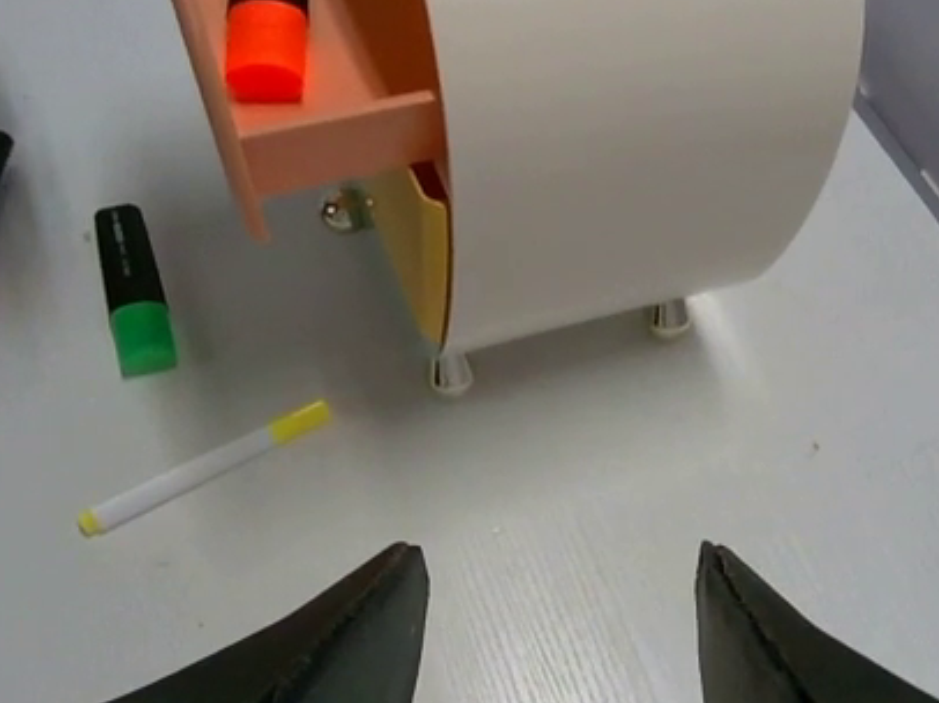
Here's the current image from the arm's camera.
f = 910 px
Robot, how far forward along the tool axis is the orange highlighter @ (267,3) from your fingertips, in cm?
23.9
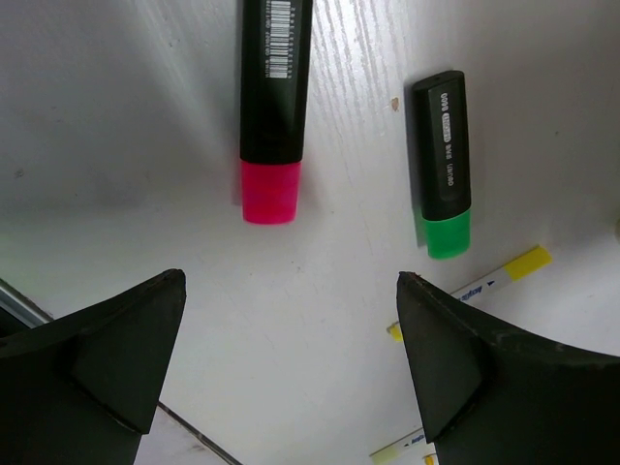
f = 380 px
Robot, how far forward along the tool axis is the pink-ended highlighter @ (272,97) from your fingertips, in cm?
5.3
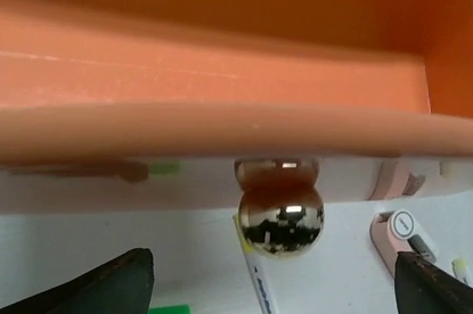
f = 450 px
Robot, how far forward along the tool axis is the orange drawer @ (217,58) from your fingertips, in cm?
5.2
